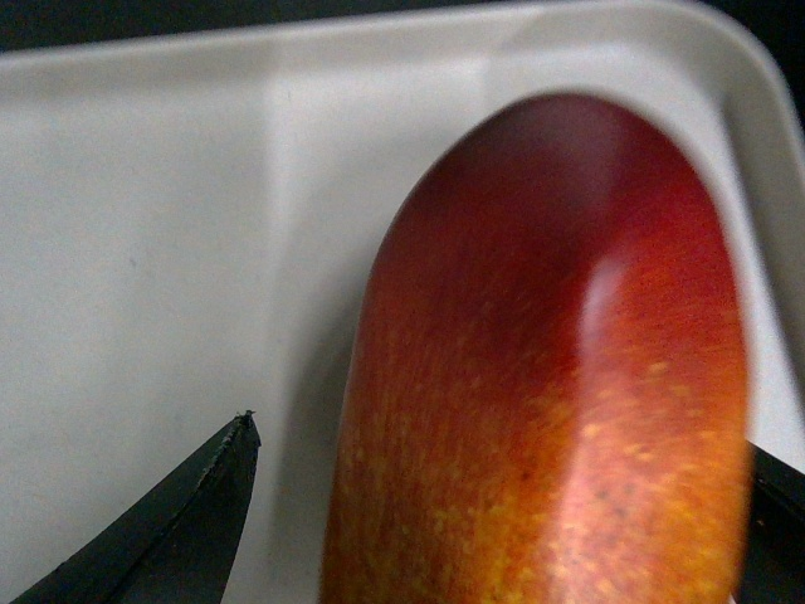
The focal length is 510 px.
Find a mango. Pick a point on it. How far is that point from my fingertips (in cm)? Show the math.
Where the fingertips would meet: at (458, 426), depth ≈ 10.0 cm
Mango: at (542, 376), depth ≈ 5.8 cm
Ahead = object depth - fingertip depth = 5.8 - 10.0 = -4.2 cm
Right of the fingertips ≈ 0.6 cm
Down from the fingertips ≈ -1.5 cm
Total distance = sqrt(ahead^2 + right^2 + down^2) = sqrt((-4.2)^2 + 0.6^2 + (-1.5)^2) = 4.5 cm
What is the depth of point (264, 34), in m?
0.12
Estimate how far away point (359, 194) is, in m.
0.12
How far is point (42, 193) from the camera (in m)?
0.12
